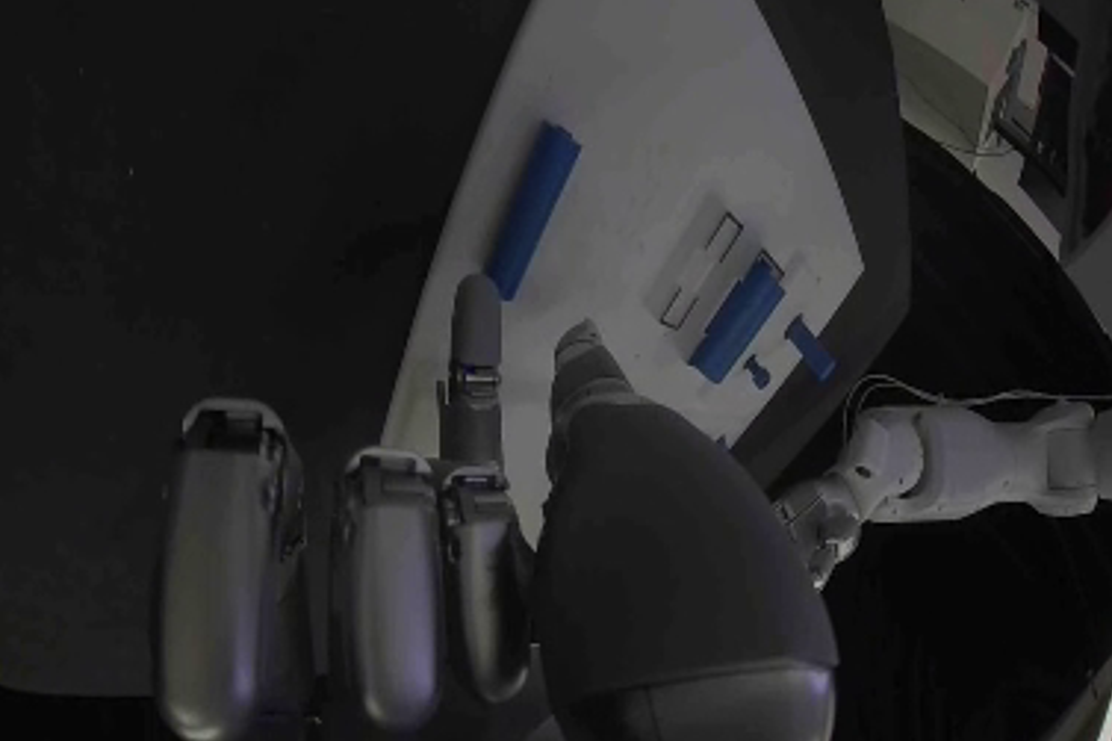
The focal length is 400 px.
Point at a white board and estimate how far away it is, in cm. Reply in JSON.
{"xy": [644, 39], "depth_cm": 11.2}
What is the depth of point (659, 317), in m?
0.20
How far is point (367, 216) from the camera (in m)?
0.12
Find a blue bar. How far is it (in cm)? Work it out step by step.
Pixel: (753, 302)
Endpoints: (703, 371), (772, 272)
Apparent size = √((772 - 703)² + (371 - 272)²) = 121 px
True size ≈ 6.0 cm
Distance from the camera = focal length × true size / apparent size = 400 × 6.0 / 121 = 19.8 cm
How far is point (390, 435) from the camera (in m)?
0.18
